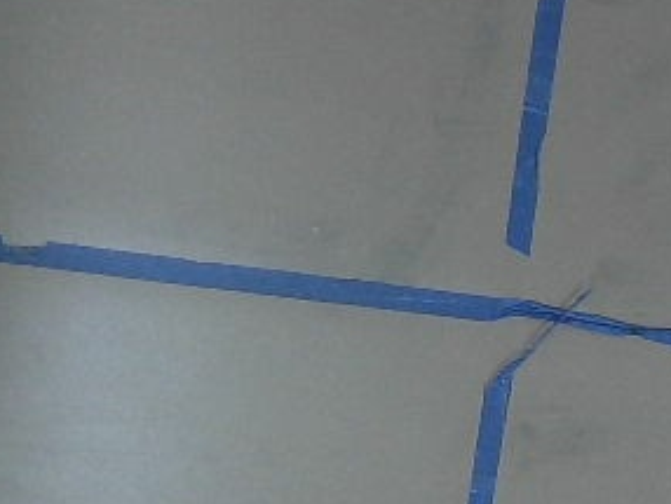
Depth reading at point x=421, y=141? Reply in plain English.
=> From where the picture was taken, point x=421, y=141 is about 0.407 metres away.
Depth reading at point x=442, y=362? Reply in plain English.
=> From where the picture was taken, point x=442, y=362 is about 0.416 metres away.
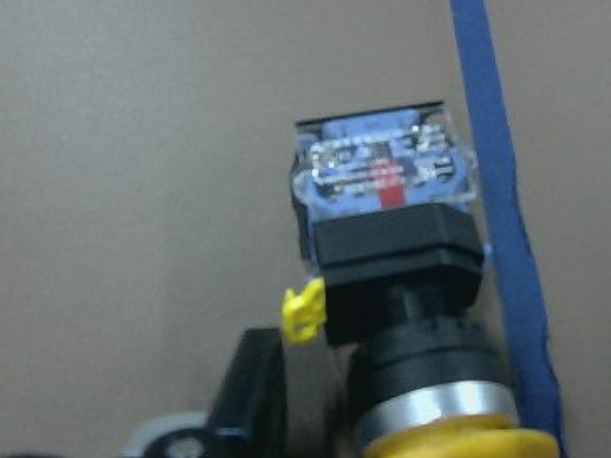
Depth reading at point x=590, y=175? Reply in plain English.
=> From where the picture was taken, point x=590, y=175 is about 0.185 metres away.
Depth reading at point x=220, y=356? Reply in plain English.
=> From where the picture was taken, point x=220, y=356 is about 0.169 metres away.
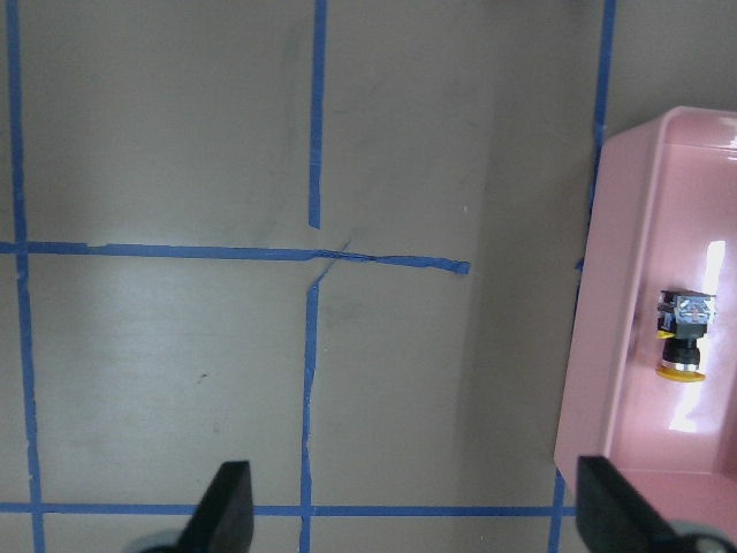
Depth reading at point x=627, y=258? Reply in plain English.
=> From where the picture was taken, point x=627, y=258 is about 0.380 metres away.
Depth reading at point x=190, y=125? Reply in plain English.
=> From where the picture was taken, point x=190, y=125 is about 0.433 metres away.
